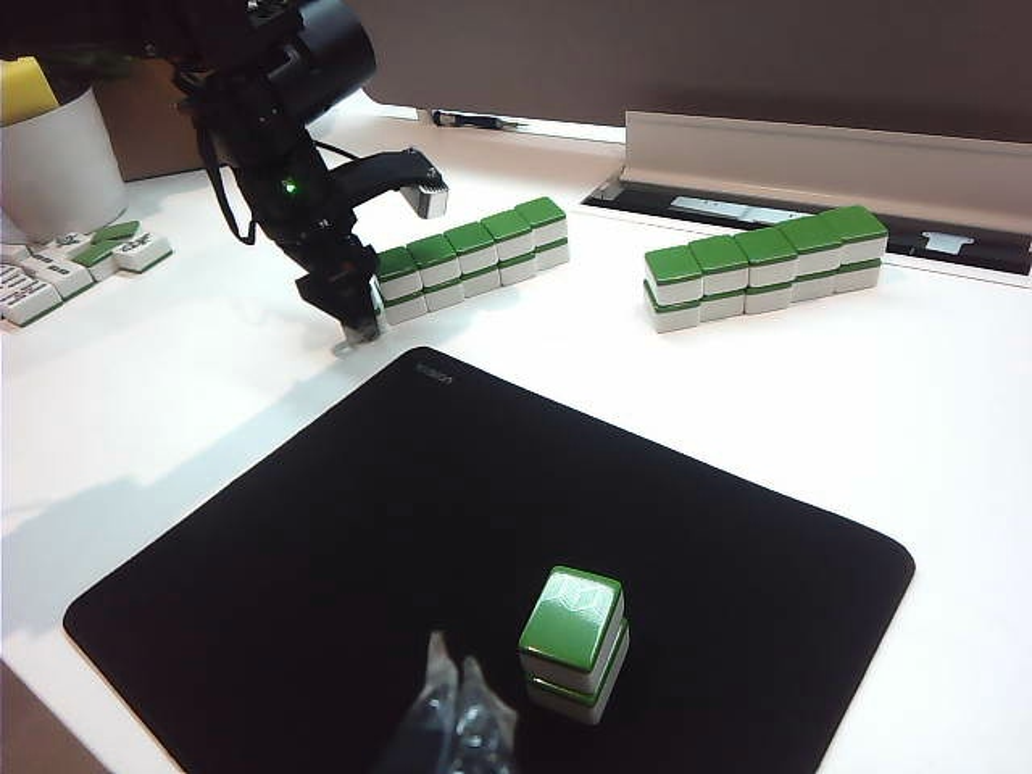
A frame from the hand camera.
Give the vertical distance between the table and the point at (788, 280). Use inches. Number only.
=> 0.9
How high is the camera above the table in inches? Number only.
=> 12.6
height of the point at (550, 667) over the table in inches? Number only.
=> 1.6
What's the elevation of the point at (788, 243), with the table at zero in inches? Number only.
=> 1.8
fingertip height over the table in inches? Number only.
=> 9.2
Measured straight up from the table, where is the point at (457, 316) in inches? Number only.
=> 0.0
